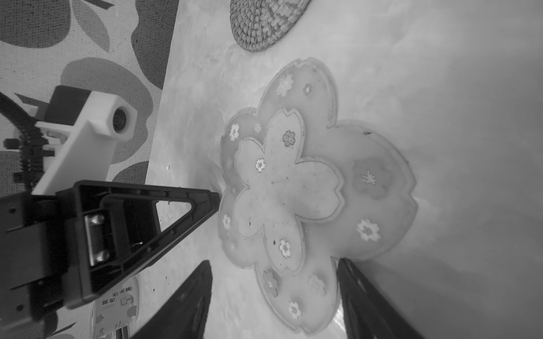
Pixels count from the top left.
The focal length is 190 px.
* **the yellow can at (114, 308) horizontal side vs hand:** left
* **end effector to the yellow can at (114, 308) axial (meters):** 0.133
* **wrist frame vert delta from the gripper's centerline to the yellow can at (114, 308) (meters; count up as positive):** -0.278
